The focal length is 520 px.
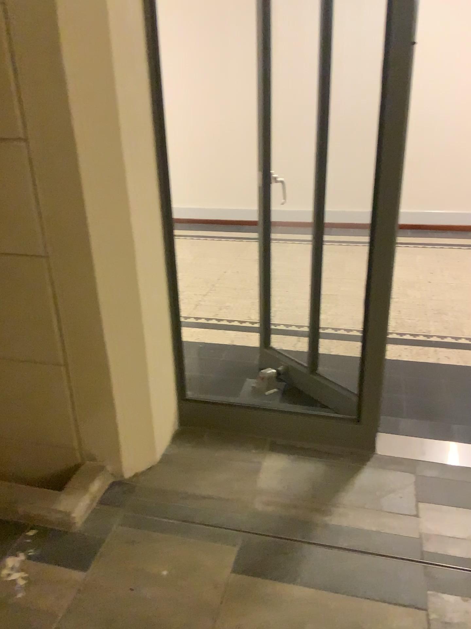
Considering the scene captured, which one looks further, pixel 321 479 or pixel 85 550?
pixel 321 479

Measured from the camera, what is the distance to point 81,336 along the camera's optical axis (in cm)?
192

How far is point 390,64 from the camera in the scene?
1.68 meters

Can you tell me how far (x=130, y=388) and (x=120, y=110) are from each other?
100cm

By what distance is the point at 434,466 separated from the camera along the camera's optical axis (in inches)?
83.1

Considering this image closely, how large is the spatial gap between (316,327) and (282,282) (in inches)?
32.5

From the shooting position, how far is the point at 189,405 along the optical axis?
2488 mm

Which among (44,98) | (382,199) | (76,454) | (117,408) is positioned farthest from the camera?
(76,454)

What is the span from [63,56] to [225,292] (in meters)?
2.74

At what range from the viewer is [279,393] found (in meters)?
2.61

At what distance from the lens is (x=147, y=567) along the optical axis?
1.71 metres

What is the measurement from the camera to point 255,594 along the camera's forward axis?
160cm

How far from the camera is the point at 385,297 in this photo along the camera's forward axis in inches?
76.8

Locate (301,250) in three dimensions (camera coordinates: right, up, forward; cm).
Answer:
(42, 36, 326)

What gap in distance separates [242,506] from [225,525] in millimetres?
114

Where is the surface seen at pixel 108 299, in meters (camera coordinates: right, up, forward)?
(-0.45, 0.03, 1.86)

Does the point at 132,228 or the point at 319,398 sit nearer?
the point at 132,228

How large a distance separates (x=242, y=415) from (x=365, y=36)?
157cm

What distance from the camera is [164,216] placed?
2.03 m

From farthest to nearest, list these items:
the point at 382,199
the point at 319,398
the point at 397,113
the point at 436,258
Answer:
the point at 436,258 > the point at 319,398 > the point at 382,199 > the point at 397,113

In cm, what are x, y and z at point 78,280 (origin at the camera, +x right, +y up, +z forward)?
(-55, 10, 183)

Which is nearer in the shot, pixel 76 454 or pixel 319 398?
pixel 76 454

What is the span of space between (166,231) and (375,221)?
0.80 metres
